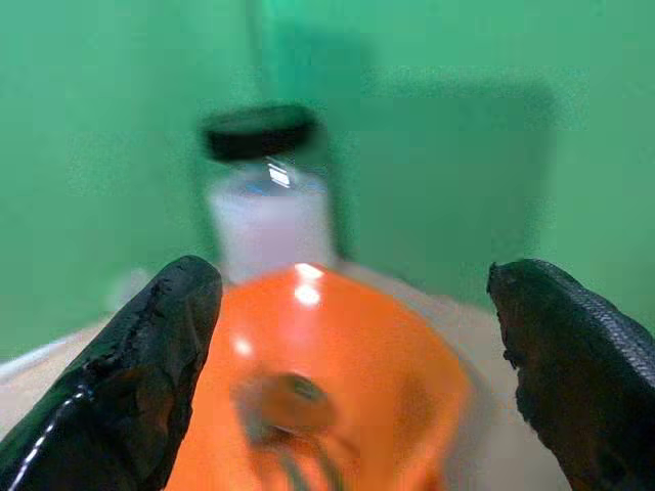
### What's the range from the camera to pixel (x=55, y=346)? Roughly is fine. Write numbers in words.
three hundred fifty-eight millimetres

### What's nearer the camera in this picture, pixel (x=4, y=349) or pixel (x=430, y=464)?
pixel (x=430, y=464)

### Estimate how far from the lens the bowl at (x=328, y=377) is. Roughly is fine. Write numbers in words.
two hundred eighty millimetres

